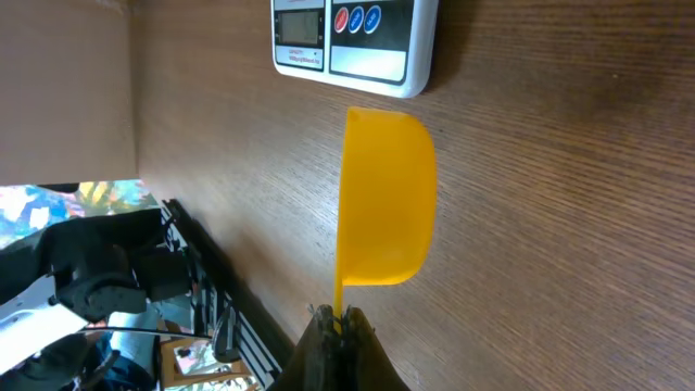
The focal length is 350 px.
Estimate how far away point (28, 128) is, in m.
0.751
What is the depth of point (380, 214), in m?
0.101
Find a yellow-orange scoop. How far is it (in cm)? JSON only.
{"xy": [387, 212], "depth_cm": 10.1}
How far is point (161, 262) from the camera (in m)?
0.464
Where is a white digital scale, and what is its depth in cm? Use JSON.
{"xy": [353, 43], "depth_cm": 20.9}
